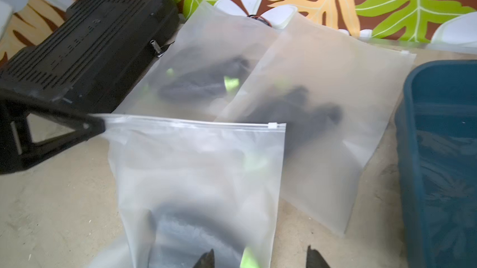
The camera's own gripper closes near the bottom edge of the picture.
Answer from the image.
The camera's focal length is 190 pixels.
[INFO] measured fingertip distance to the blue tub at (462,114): 37.5cm.
